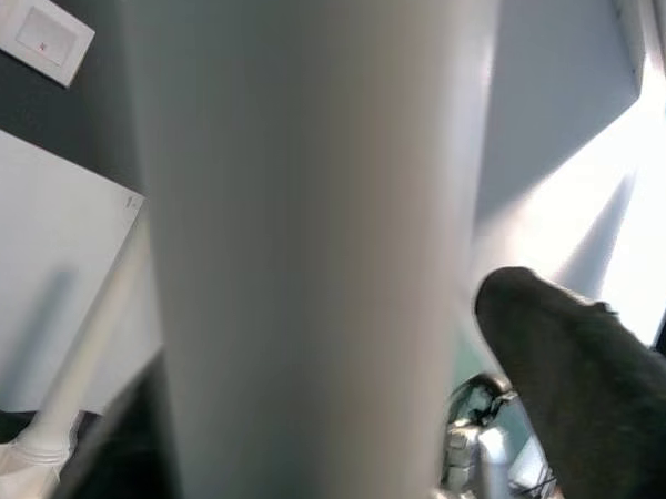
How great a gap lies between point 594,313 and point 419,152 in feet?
0.13

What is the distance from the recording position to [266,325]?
6.4cm

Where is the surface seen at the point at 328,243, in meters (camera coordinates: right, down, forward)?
(-0.001, -0.001, 0.065)

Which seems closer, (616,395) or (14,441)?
(616,395)

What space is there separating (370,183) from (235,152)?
0.77 inches

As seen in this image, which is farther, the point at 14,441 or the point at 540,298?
the point at 14,441

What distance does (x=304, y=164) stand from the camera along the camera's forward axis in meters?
0.06

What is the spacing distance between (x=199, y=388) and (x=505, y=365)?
5.7cm

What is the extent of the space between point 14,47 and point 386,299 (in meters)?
0.62

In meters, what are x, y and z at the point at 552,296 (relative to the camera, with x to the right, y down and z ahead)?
(0.040, 0.009, 0.082)

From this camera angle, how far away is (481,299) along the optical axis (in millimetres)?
101

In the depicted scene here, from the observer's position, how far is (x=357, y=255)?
0.07m

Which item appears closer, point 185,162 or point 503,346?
point 185,162

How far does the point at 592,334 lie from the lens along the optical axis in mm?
68

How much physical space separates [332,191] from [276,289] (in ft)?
0.05

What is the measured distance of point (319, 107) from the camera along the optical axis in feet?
0.20

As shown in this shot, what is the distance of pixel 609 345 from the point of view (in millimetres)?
66

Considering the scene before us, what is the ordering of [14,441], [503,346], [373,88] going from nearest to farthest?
[373,88] < [503,346] < [14,441]

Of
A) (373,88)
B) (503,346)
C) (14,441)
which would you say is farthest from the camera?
(14,441)

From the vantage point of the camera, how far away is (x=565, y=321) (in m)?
0.07

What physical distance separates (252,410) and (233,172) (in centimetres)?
3.5

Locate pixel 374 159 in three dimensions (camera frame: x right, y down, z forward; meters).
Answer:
(0.006, -0.013, 0.063)

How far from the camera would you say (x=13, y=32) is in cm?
50.1
